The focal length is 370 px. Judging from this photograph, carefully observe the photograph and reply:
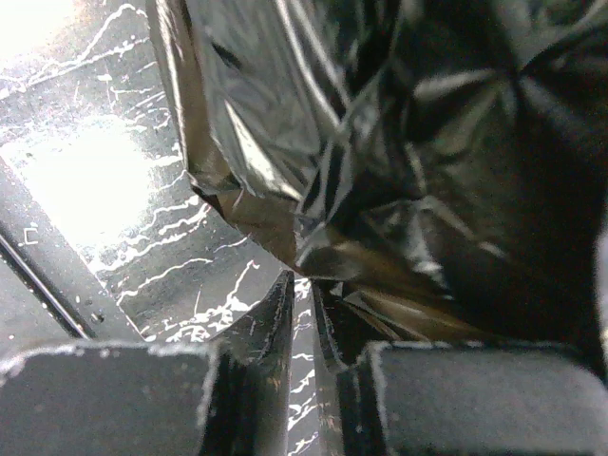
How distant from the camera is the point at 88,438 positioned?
0.029m

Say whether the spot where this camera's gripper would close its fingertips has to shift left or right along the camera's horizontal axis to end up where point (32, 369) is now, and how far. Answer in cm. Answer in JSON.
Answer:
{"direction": "left", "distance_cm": 2.3}

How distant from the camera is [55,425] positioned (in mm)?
30

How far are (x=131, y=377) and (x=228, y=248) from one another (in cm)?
32.2

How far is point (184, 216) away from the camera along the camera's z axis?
32.7 cm

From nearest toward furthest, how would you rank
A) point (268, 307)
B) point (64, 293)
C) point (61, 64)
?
point (268, 307) → point (61, 64) → point (64, 293)

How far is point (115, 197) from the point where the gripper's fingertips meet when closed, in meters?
0.224

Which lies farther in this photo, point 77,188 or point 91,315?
point 91,315

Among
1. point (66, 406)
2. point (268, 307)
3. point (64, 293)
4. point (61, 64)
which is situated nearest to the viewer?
point (66, 406)

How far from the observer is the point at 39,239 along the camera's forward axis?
0.985ft

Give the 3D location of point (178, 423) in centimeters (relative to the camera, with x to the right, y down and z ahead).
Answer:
(-1.2, 1.8, 3.4)

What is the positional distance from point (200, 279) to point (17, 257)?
0.144 metres

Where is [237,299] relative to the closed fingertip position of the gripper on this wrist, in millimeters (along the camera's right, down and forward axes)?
(-68, 47, 216)

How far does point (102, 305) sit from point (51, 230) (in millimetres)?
77

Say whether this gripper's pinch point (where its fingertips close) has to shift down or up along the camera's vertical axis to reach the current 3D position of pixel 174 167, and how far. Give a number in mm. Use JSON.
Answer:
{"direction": "up", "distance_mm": 74}

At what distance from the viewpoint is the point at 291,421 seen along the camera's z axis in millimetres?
425

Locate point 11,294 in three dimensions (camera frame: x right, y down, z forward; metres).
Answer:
(-0.234, 0.050, 0.291)

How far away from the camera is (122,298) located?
1.065 feet

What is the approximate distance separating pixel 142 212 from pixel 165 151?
5.5 cm

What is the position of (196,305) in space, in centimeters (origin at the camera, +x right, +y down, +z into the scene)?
(-10.6, 6.9, 35.1)

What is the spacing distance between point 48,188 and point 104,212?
0.042 m

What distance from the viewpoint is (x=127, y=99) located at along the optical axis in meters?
0.289

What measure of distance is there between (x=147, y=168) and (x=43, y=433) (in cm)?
30.7

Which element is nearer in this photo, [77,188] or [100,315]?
[77,188]

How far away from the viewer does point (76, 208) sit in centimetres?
29.5

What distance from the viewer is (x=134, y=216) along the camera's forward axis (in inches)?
12.29
